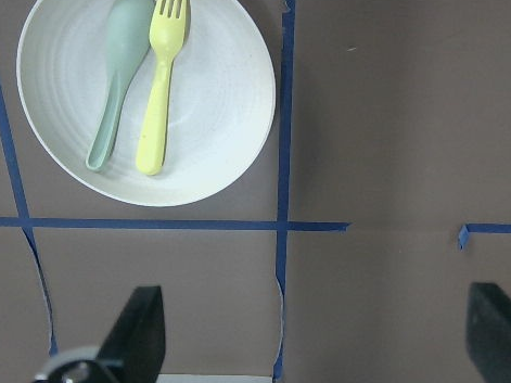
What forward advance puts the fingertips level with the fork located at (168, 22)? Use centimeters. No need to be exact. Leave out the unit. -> 24
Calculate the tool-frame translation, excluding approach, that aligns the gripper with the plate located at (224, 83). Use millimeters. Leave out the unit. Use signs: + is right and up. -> [-61, 58]
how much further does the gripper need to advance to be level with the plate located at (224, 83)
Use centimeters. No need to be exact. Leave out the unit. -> 27
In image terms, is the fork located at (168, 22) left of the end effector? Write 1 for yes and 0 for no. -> 1
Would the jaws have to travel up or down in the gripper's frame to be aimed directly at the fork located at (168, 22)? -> up
